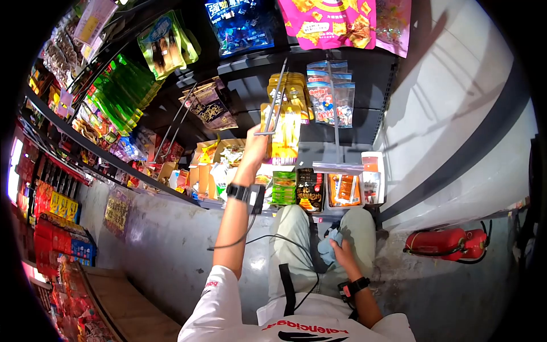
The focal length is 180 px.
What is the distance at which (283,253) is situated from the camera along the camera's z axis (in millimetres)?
581

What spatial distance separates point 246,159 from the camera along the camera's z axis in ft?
1.28

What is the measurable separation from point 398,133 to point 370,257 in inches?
18.79

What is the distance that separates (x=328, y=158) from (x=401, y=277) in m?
0.82

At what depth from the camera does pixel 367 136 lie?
0.80m

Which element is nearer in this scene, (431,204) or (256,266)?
(431,204)

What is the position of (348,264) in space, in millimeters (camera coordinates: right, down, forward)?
(224, 268, 463)

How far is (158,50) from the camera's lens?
326 mm

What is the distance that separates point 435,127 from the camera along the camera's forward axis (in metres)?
0.29

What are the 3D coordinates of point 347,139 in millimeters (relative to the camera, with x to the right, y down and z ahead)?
(378, -207, 866)

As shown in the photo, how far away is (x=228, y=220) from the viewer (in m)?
0.38

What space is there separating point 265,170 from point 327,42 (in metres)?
0.61

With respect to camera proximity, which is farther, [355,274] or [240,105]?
[240,105]

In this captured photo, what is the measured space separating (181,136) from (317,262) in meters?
1.17

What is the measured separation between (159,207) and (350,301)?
148.9 cm

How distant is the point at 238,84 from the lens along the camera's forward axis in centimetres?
61.7

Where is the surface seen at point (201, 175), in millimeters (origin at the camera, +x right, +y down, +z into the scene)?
(-424, -13, 925)

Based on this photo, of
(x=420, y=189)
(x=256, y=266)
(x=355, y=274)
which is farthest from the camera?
(x=256, y=266)

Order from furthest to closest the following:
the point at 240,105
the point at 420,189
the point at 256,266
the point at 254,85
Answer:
the point at 256,266, the point at 240,105, the point at 254,85, the point at 420,189

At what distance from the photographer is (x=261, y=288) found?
888 mm

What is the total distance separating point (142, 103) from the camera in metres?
0.48

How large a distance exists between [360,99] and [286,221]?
1.838ft
